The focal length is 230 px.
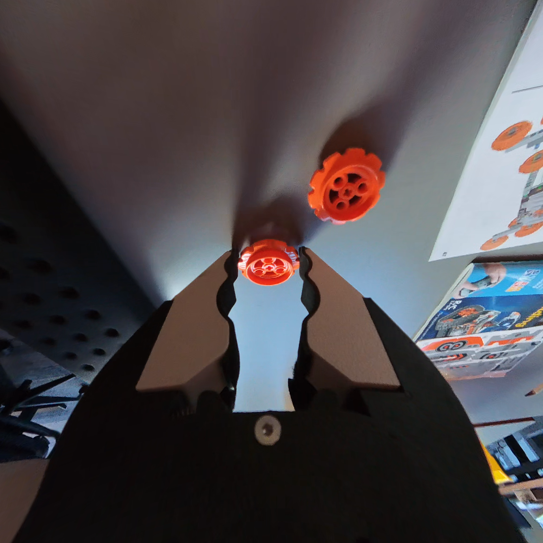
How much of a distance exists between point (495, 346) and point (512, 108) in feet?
0.893

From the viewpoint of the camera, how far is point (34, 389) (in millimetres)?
1389

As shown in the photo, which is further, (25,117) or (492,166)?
(492,166)

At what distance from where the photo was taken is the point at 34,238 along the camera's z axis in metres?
0.115

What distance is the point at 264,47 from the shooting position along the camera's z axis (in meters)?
0.090

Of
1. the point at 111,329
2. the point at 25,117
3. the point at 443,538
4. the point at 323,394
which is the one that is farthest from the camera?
the point at 111,329

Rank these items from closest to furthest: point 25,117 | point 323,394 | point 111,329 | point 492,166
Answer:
point 323,394
point 25,117
point 492,166
point 111,329

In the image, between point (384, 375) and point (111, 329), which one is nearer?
point (384, 375)

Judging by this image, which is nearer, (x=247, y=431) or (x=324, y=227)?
(x=247, y=431)

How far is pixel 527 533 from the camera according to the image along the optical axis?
425.0cm

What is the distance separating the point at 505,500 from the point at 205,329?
5168 mm

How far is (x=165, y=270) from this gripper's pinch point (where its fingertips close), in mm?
75

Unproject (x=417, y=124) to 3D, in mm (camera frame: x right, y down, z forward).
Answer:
(72, -73, 112)

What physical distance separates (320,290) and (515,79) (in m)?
0.125

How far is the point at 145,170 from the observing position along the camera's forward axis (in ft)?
0.383

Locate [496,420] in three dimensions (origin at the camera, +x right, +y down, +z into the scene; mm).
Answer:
(545, 363, 553)

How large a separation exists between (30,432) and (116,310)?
76.30 inches

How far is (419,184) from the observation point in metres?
0.133

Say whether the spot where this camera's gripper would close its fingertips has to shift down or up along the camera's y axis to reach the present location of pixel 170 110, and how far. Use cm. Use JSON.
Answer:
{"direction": "up", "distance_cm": 5.8}

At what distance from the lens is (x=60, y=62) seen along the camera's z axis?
0.089 m

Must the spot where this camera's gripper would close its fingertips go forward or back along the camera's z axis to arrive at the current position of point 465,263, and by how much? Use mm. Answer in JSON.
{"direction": "forward", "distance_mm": 25}

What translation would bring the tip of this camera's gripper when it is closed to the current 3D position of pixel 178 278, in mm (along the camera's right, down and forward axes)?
(-66, 18, 13)

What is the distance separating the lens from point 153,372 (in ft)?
0.218

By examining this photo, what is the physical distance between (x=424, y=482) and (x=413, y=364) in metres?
0.031

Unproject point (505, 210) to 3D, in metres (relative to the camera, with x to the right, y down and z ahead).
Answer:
(0.151, -0.039, 0.147)

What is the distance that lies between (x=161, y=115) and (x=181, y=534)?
135 mm

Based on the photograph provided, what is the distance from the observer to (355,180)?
0.120 m
